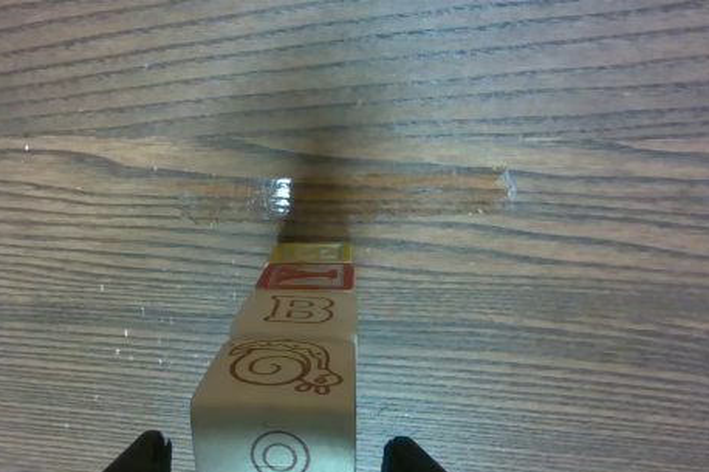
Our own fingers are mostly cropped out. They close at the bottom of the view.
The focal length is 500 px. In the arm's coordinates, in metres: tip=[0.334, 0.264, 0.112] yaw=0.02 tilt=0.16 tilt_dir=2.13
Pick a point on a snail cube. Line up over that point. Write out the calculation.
Snail cube: at (274, 395)
Going straight down, the gripper lands at: (288, 460)
Error right in the picture ~ -0.003 m
Error up in the picture ~ 0.014 m
Picture right, in the arm's axes = (cos(yaw), sin(yaw)) = (cos(0.02), sin(0.02)) = (1.000, 0.020)
Picture up, in the arm's axes = (-sin(yaw), cos(yaw)) = (-0.020, 1.000)
Move = error right * picture right + error up * picture up = -0.003 * (1.000, 0.020) + 0.014 * (-0.020, 1.000) = (-0.003, 0.014) m
Goal = tip + move = (0.334, 0.264) + (-0.003, 0.014) = (0.331, 0.278) m
Length of the move = sqrt((-0.003)**2 + 0.014**2) = 0.014 m
Already lined up (within 0.02 m)? 0.014 < 0.02, so yes
